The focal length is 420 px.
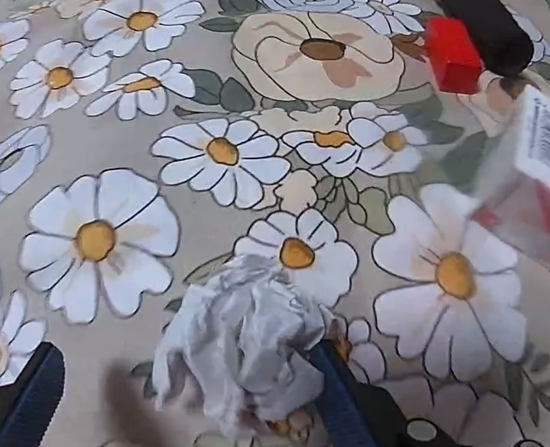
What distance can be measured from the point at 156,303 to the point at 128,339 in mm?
17

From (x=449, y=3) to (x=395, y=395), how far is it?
21.8cm

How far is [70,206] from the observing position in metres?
0.161

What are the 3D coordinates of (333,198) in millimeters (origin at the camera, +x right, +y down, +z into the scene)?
(23, -10, 162)

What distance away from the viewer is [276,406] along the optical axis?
0.107m

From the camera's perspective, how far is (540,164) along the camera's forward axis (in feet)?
0.403

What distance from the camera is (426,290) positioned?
146 mm

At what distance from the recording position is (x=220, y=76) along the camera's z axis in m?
0.197

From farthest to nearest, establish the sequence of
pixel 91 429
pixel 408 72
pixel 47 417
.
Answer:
pixel 408 72, pixel 91 429, pixel 47 417

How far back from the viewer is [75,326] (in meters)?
0.138

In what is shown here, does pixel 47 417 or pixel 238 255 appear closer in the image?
pixel 47 417

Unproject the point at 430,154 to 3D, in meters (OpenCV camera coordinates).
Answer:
(0.070, -0.031, 0.174)

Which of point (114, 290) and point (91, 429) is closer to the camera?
point (91, 429)

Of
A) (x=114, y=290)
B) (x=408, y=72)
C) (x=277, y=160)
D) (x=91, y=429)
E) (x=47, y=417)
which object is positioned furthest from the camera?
(x=408, y=72)

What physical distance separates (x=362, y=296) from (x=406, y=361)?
0.028 m

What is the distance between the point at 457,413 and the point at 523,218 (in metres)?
0.075

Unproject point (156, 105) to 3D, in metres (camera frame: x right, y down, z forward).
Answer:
(-0.055, -0.057, 0.187)

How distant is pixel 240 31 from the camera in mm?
216

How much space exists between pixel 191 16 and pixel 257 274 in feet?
0.587

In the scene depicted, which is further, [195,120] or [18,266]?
[195,120]

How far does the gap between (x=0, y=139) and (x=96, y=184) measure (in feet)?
0.258

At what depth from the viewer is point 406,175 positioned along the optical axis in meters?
0.168

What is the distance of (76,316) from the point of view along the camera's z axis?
0.458 ft
